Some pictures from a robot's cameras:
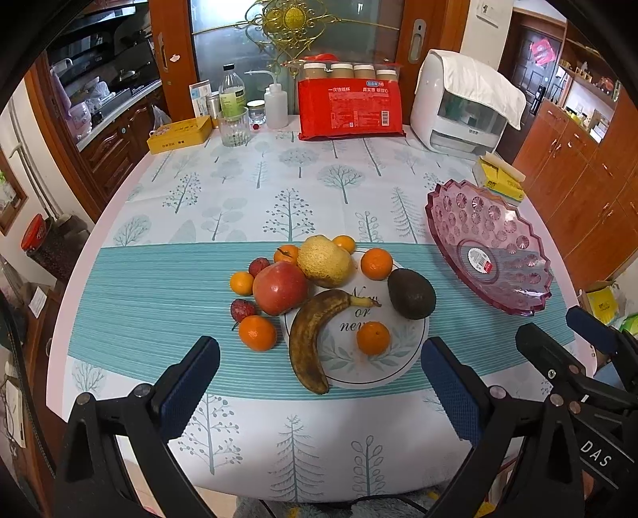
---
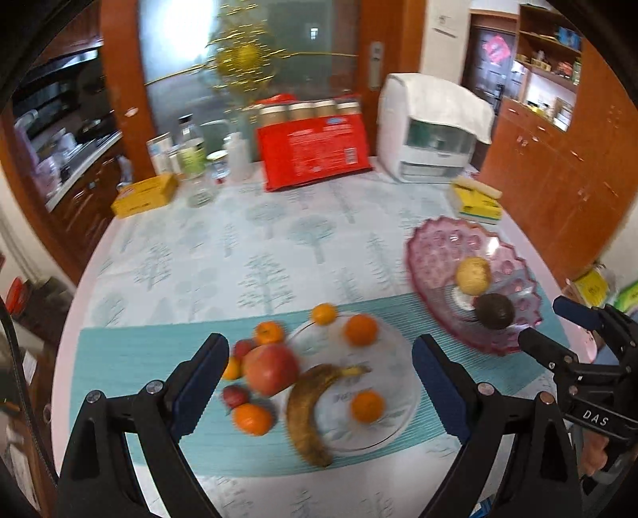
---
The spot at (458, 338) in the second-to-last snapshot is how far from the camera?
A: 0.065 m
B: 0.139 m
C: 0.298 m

C

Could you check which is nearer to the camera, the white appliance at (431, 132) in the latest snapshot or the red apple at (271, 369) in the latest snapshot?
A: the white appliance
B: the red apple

B

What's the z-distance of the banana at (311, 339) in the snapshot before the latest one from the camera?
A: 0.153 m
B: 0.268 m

B

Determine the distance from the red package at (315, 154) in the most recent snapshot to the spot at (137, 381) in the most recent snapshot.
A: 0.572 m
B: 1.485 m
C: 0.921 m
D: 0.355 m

A

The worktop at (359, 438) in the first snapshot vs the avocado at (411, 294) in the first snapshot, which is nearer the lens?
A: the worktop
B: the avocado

A

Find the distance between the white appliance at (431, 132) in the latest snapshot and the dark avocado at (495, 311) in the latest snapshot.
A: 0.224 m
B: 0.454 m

B

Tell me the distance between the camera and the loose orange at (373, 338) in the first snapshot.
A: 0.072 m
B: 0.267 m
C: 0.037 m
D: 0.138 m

B

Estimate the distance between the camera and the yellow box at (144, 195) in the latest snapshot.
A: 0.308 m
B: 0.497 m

B

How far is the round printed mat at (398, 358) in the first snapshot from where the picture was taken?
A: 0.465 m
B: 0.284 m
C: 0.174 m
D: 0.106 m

B

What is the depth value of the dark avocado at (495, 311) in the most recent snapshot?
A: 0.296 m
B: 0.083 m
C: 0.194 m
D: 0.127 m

A

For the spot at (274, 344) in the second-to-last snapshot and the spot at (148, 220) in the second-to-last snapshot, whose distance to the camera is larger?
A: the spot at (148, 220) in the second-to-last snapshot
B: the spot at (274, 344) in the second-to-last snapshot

A

